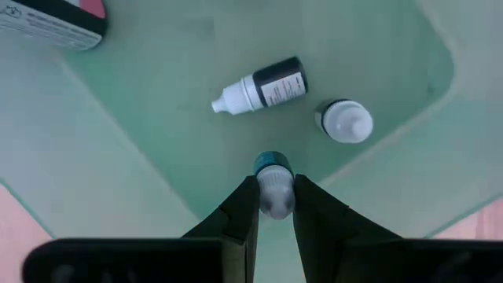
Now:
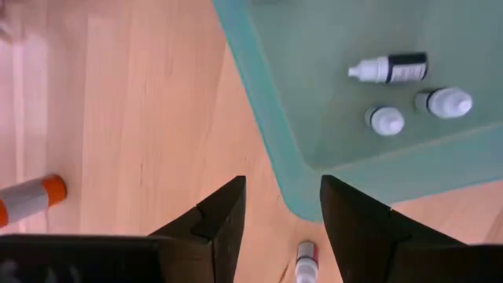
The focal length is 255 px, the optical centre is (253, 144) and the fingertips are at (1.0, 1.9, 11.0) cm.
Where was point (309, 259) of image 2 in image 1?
out of view
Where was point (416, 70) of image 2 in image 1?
[291, 83]
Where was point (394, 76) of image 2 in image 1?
[268, 98]
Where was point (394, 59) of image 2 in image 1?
[259, 75]
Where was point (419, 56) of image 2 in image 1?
[289, 63]
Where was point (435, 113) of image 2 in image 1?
[334, 139]
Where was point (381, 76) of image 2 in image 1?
[253, 102]
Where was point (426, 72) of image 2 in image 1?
[306, 83]
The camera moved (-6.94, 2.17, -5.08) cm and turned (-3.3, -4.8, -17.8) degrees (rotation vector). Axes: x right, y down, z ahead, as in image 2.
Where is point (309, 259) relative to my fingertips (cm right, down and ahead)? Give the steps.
In image 1: out of view, so can't triangulate
Depth ≈ 20.9 cm
Right of the camera = (x − centre x) × depth / focal length = (309 − 253) × 20.9 / 255 = 4.6 cm
Down from the camera = (y − centre y) × depth / focal length = (259 − 144) × 20.9 / 255 = 9.4 cm
Offset = (right, down, depth) − fingertips = (4.6, 9.4, 20.9) − (1.0, 1.9, 11.0) = (3.6, 7.5, 9.9) cm
Between the fingers? no
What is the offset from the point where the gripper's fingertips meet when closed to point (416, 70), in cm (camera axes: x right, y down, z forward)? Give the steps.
In image 1: (291, 83)
Lens distortion: small
Without the rotation = (291, 83) rotated by (3.3, 4.8, 17.8) degrees = (333, 85)
Disparity in x = 333 − 416 = -83 px
Pixels from centre = 333 − 253 = 80 px
Depth = (focal length × move right − pixels from centre × move ahead) / disparity = (255 × (-6.94) − 80 × (-5.08)) / (-83) = (-1769.7 − (-406.4)) / (-83) = -1363.3 / (-83) = 16.4 cm
Right of the camera = (x − centre x) × depth / focal length = (416 − 253) × 16.4 / 255 = 10.5 cm
Down from the camera = (y − centre y) × depth / focal length = (70 − 144) × 16.4 / 255 = -4.8 cm
Offset = (right, down, depth) − fingertips = (10.5, -4.8, 16.4) − (1.0, 1.9, 11.0) = (9.5, -6.7, 5.4) cm
Between the fingers? no
